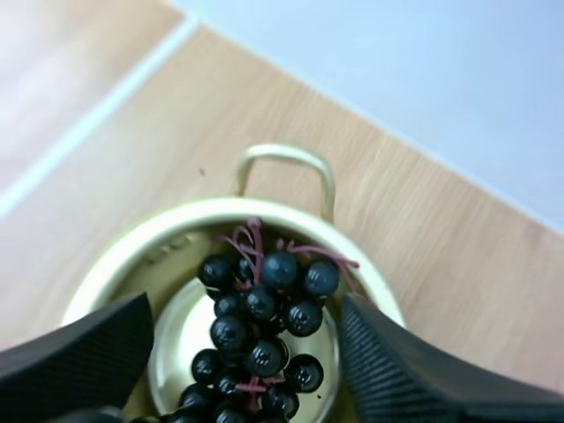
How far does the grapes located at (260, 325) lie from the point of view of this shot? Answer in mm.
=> 163 mm.
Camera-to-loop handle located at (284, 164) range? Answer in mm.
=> 270 mm.
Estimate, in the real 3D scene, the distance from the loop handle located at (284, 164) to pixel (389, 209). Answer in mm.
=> Estimated: 88 mm.
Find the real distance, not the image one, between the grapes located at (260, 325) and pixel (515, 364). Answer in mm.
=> It comes to 178 mm.
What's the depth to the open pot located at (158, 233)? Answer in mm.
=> Roughly 176 mm.
